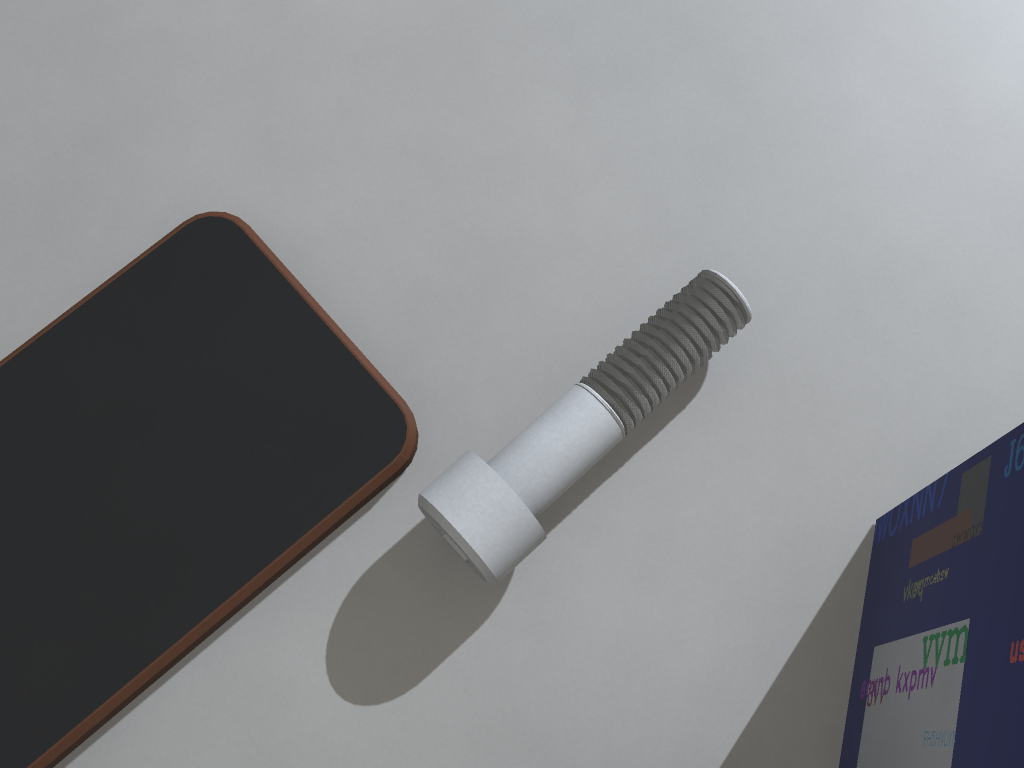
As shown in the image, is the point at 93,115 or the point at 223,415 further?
the point at 93,115

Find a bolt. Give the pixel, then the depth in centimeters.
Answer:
(577,430), 25.4 centimeters

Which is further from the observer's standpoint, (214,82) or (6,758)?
(214,82)

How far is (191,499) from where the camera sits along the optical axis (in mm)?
263

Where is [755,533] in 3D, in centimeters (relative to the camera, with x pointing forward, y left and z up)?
(26.8, -5.3, -3.3)

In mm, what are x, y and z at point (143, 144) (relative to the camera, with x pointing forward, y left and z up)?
(296, 89, 58)

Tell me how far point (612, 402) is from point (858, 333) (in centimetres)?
6.4

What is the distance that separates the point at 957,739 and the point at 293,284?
0.17m

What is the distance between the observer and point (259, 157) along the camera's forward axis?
295mm

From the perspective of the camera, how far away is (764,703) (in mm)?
257

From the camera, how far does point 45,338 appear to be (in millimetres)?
273

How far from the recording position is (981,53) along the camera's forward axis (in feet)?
0.99

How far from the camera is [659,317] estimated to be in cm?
26.5

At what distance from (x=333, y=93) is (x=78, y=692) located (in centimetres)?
14.9

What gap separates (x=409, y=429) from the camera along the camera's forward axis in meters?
0.27

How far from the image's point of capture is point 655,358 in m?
0.26

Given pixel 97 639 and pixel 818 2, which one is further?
pixel 818 2

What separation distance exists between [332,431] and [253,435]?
0.056ft
